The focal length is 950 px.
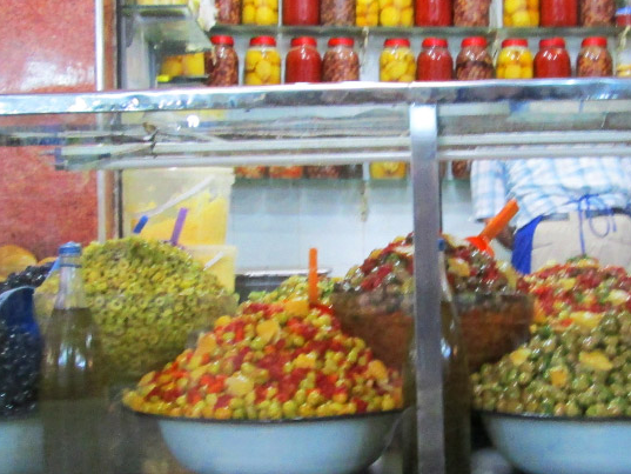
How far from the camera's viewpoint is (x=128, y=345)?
1419 mm

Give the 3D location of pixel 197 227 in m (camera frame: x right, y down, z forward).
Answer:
(-0.29, -0.02, 2.45)

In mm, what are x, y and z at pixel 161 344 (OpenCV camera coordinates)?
(-225, 157, 1445)

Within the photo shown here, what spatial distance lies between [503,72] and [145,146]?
3.06 meters

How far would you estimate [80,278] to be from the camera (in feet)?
4.21

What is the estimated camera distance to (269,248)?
15.6 feet

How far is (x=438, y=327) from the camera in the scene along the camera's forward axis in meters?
1.11

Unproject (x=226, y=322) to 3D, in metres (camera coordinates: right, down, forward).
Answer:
(-0.12, 0.12, 1.34)

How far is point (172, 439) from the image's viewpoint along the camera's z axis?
1.21 m

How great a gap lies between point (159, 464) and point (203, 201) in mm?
1288

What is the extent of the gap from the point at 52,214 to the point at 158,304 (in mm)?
1518

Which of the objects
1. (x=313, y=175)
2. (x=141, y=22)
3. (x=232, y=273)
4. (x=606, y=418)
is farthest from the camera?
(x=313, y=175)

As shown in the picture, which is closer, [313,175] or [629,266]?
[629,266]

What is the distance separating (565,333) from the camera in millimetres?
1221

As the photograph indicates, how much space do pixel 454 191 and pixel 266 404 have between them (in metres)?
3.49

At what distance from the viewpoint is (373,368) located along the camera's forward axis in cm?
122

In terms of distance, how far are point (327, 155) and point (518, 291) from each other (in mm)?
389

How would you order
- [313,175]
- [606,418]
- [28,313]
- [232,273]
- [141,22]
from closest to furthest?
[606,418], [28,313], [232,273], [141,22], [313,175]

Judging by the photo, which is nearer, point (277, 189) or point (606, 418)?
point (606, 418)

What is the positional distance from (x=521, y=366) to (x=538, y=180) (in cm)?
249

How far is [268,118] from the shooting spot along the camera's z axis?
1261mm

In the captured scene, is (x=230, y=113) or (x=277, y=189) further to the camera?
(x=277, y=189)

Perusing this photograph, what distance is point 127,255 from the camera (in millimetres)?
1588
